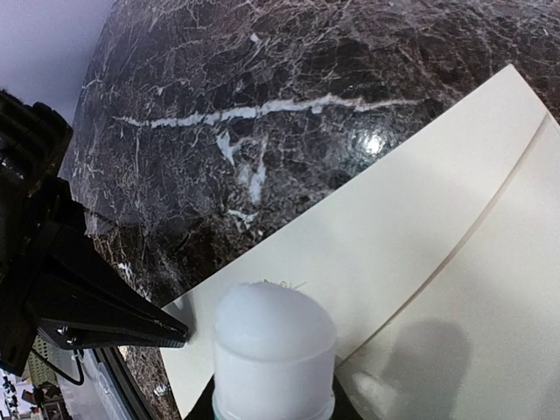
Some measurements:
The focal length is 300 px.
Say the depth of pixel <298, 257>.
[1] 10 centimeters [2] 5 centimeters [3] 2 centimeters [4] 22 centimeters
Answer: [1] 10 centimeters
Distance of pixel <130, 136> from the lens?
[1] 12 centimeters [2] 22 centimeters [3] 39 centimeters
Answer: [2] 22 centimeters
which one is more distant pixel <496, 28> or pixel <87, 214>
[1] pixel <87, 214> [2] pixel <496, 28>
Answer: [1] pixel <87, 214>
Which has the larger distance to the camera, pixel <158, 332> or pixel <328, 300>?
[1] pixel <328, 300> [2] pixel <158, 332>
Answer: [2] pixel <158, 332>
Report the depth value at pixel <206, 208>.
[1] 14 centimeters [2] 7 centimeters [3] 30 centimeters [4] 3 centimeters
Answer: [1] 14 centimeters
